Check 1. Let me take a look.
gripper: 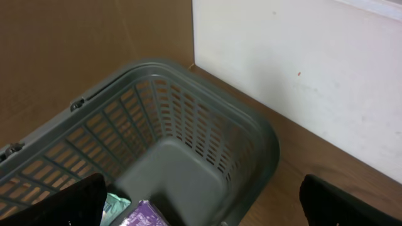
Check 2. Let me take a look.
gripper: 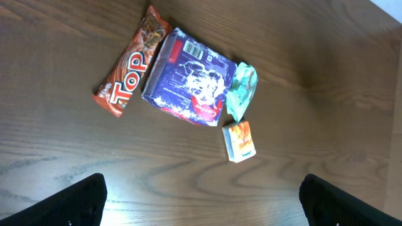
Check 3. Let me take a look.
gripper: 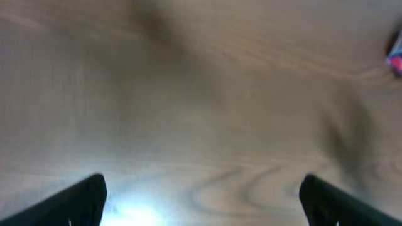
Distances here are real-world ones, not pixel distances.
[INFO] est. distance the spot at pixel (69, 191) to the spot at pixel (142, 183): 9in
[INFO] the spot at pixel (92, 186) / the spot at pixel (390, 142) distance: 25in
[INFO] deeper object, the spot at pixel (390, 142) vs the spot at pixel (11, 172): The spot at pixel (390, 142)
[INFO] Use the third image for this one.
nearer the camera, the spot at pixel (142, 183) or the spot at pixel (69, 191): The spot at pixel (69, 191)
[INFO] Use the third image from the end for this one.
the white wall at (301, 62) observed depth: 19in
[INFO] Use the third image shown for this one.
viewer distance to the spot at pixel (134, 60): 11in
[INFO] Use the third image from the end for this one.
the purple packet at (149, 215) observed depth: 15in
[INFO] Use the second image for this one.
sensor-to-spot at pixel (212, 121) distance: 14in
